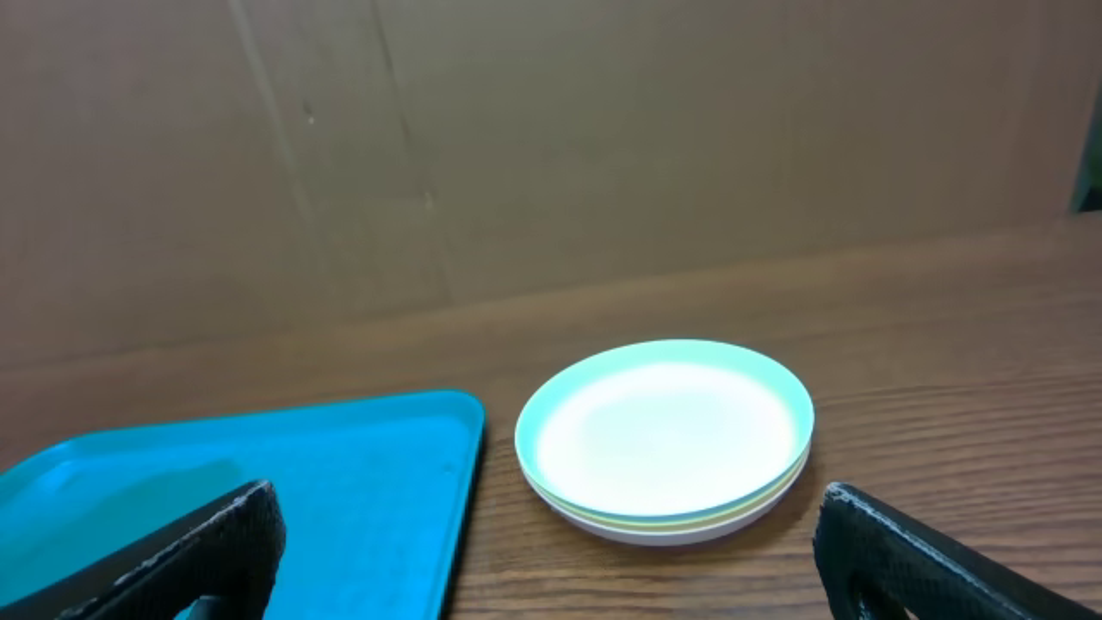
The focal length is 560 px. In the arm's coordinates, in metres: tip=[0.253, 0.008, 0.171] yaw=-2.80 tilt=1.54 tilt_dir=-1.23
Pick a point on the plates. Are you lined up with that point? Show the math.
Plates: pixel (665, 440)
Where the gripper would land if it went straight down: below the image
Gap right in the image ≈ 0.046 m
Gap up in the image ≈ 0.217 m
Image right, in the arm's axes = (cos(yaw), sin(yaw)) = (cos(-2.80), sin(-2.80)) = (-0.942, -0.335)
Image up, in the arm's axes = (-sin(yaw), cos(yaw)) = (0.335, -0.942)
Move = gap right * image right + gap up * image up = 0.046 * (-0.942, -0.335) + 0.217 * (0.335, -0.942) = (0.029, -0.220) m
Target = tip + move = (0.253, 0.008) + (0.029, -0.220) = (0.282, -0.212) m
Distance to move = sqrt(0.029^2 + (-0.220)^2) = 0.222 m
Lined up (within 0.02 m)? 0.222 >= 0.02, so no
